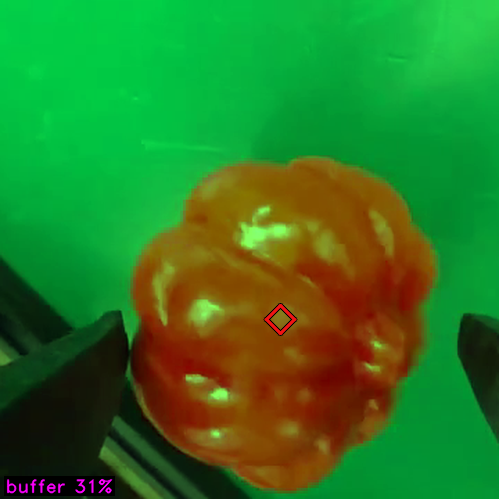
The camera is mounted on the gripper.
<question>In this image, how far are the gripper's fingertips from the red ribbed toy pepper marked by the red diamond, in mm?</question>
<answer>21</answer>
